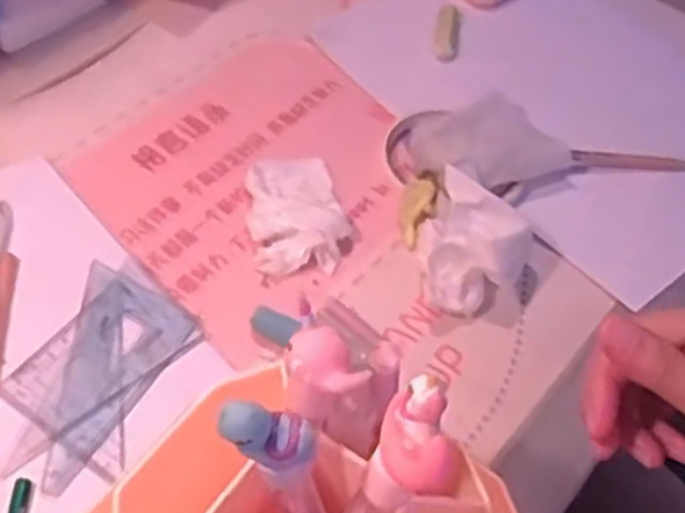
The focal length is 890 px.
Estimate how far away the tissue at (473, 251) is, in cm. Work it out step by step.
Edges: (454, 168), (454, 317)
True size ≈ 8.1 cm
Size in pixels = 317 - 168 = 149 px
Depth = focal length · true size / size in pixels = 890 · 8.1 / 149 = 48.4 cm
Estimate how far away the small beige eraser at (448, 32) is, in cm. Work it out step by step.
Edges: (450, 3), (443, 62)
True size ≈ 4.2 cm
Size in pixels = √((450 - 443)² + (62 - 3)²) = 59 px
Depth = focal length · true size / size in pixels = 890 · 4.2 / 59 = 63.4 cm
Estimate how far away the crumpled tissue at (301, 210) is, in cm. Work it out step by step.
Edges: (289, 159), (289, 277)
True size ≈ 6.8 cm
Size in pixels = 277 - 159 = 118 px
Depth = focal length · true size / size in pixels = 890 · 6.8 / 118 = 51.3 cm
